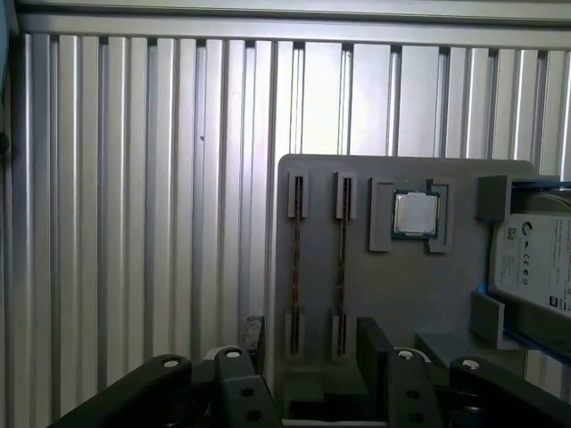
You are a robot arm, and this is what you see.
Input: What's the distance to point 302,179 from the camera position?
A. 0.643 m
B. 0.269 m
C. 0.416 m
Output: B. 0.269 m
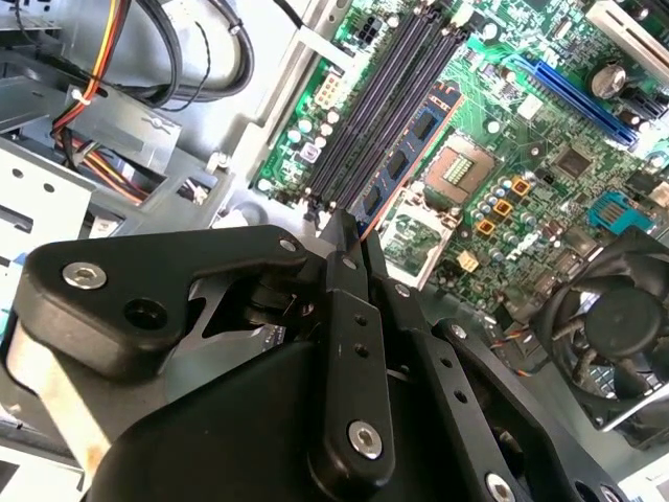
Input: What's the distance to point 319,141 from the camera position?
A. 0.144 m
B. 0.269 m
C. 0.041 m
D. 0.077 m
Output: B. 0.269 m
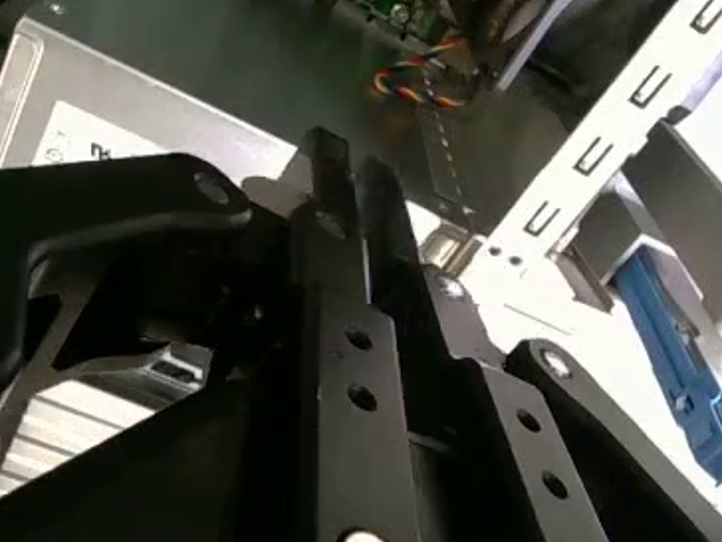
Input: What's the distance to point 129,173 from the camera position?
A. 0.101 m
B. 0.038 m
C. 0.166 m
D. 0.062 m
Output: A. 0.101 m
